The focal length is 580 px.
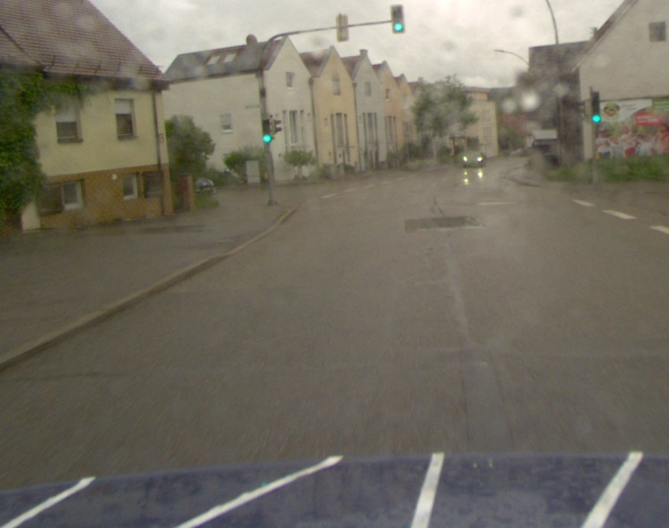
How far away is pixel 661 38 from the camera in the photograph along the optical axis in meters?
21.2

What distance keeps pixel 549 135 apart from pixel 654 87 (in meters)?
12.0

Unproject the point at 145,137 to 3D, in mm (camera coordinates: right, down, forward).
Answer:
(-5747, -4085, 19410)

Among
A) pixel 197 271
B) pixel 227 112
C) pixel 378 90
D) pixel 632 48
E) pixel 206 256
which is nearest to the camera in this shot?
pixel 197 271

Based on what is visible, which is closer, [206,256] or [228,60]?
[206,256]

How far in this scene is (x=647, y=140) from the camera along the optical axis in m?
22.4

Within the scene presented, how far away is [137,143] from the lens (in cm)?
1920

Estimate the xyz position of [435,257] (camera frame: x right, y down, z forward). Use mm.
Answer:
(1669, -109, 9309)

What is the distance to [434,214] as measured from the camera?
1515 centimetres

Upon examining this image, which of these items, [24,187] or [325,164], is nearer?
[24,187]

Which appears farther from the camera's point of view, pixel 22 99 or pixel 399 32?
pixel 399 32

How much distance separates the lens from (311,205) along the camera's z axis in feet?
71.8

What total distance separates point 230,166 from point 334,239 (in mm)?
31741

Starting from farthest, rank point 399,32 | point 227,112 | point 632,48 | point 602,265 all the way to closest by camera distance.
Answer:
point 227,112 → point 632,48 → point 399,32 → point 602,265

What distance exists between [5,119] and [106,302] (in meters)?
9.92

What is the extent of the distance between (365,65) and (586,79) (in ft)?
95.0

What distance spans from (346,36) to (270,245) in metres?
10.8

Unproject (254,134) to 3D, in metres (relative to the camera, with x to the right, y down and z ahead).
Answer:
(-5.15, -8.89, 40.63)

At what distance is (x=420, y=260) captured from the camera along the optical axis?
29.7 ft

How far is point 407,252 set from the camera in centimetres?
1014

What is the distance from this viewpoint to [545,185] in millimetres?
21110

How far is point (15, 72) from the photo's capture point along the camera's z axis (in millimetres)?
15388

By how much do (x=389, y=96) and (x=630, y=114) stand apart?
34.4m
